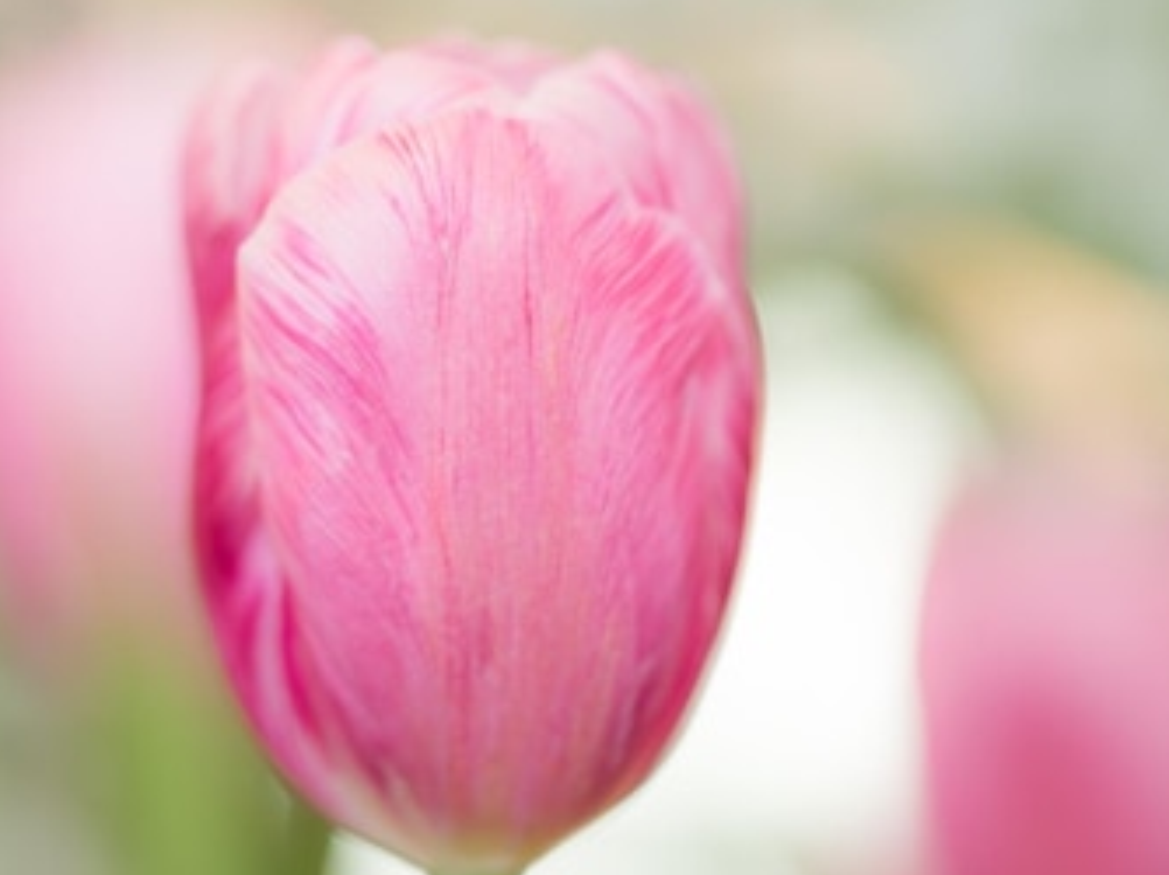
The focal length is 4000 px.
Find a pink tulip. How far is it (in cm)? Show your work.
Pixel: (467, 428)
Opposite edges: (460, 50), (474, 862)
Size in the image = √((474 - 460)² + (862 - 50)²) = 812 px
Actual size ≈ 6.4 cm
Distance = focal length · actual size / size in the image = 4000 · 6.4 / 812 = 31.5 cm
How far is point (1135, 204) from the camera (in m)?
0.362
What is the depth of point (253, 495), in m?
0.321
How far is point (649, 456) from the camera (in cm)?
31.6
